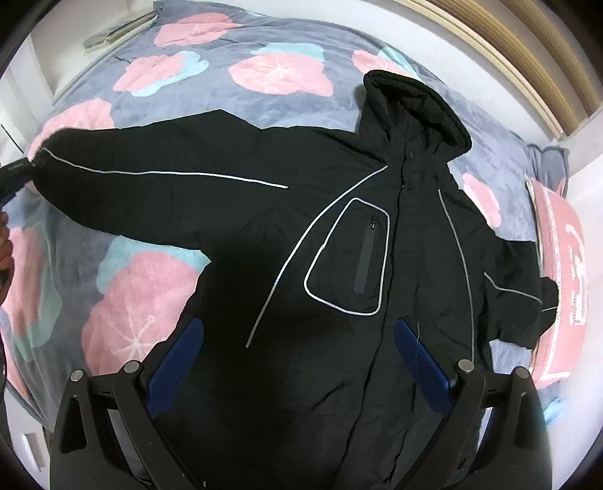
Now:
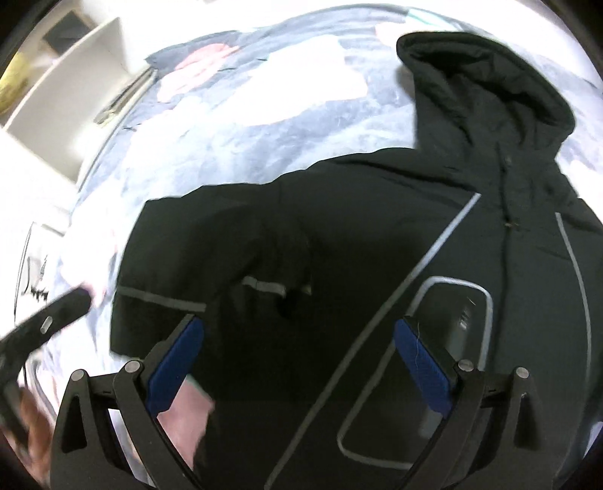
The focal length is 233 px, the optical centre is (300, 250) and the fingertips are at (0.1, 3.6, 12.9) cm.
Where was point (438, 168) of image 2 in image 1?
[367, 147]
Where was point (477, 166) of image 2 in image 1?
[390, 152]
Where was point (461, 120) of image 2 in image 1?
[388, 127]
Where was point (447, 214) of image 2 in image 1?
[364, 170]
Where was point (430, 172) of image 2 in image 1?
[362, 148]
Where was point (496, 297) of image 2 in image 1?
[393, 218]
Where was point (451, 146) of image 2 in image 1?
[377, 138]
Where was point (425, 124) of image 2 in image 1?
[365, 123]
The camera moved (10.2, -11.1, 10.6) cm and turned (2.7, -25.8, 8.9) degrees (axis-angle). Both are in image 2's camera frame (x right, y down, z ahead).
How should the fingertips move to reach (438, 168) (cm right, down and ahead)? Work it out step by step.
Same point in image 1: (367, 147)
Lens distortion: too large to triangulate
Depth by eye ≈ 18.3 cm
Right of the camera ≈ 13.2 cm
Down from the camera ≈ -7.8 cm
From the fingertips = (right, down, depth) - fingertips = (13.2, -7.8, 18.3) - (0.1, 3.6, 12.9) = (13.1, -11.4, 5.4) cm
Between the fingers? no
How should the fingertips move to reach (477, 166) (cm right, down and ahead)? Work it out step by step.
Same point in image 1: (390, 152)
Lens distortion: too large to triangulate
Depth by eye ≈ 17.1 cm
Right of the camera ≈ 17.7 cm
Down from the camera ≈ -8.5 cm
From the fingertips = (right, down, depth) - fingertips = (17.7, -8.5, 17.1) - (0.1, 3.6, 12.9) = (17.6, -12.1, 4.2) cm
Between the fingers? no
